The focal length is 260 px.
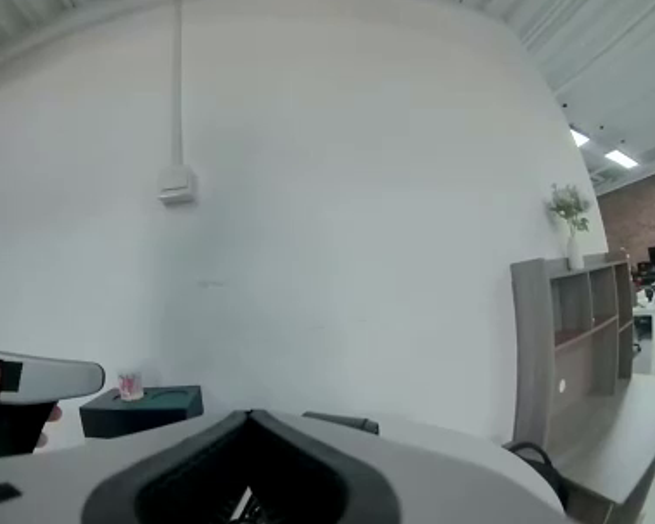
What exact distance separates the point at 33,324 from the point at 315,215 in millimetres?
856

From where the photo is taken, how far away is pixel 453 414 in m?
0.705

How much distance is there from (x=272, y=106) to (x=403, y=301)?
66.1 cm

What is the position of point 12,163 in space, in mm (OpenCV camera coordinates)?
(-1012, -375, 442)

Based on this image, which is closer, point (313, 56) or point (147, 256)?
point (147, 256)

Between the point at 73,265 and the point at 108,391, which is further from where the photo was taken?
the point at 73,265

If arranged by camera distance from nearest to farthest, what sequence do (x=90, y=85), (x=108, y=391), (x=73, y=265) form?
1. (x=108, y=391)
2. (x=73, y=265)
3. (x=90, y=85)

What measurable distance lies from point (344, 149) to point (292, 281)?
1.331 feet

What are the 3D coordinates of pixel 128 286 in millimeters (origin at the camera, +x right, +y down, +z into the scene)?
(-483, 56, 515)

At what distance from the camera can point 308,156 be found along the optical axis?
2.309 feet

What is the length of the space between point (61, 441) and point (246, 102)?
44.77 inches

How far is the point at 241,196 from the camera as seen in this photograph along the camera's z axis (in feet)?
2.075

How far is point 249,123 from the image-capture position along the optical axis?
0.676 metres

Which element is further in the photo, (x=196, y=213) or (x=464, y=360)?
(x=464, y=360)

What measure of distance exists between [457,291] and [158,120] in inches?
39.33

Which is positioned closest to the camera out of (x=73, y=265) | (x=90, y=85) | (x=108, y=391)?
(x=108, y=391)

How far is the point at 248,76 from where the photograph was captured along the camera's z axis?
70.7cm

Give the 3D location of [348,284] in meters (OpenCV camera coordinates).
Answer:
(0.053, 0.056, 0.671)

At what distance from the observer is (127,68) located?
60.7 cm

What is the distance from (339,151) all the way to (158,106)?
56.1 cm

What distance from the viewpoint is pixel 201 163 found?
2.028ft

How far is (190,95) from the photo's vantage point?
64.6 centimetres

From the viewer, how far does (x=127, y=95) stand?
23.28 inches
